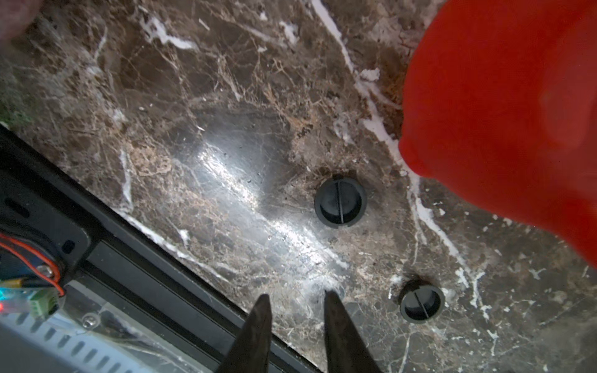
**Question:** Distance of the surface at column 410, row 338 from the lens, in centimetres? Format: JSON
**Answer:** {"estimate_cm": 18.2}

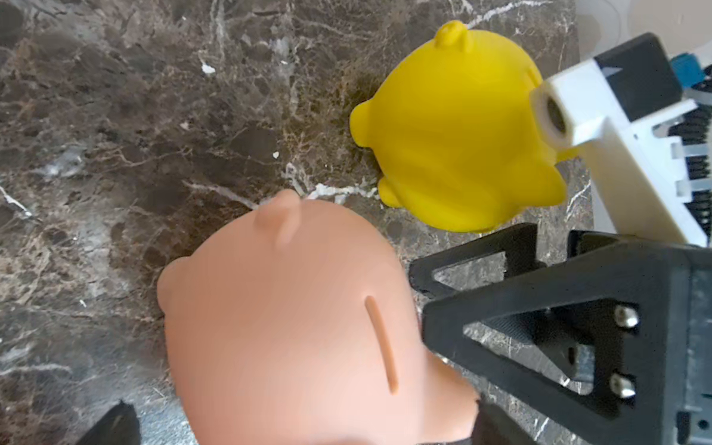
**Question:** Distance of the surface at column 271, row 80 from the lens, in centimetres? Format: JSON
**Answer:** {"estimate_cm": 22.2}

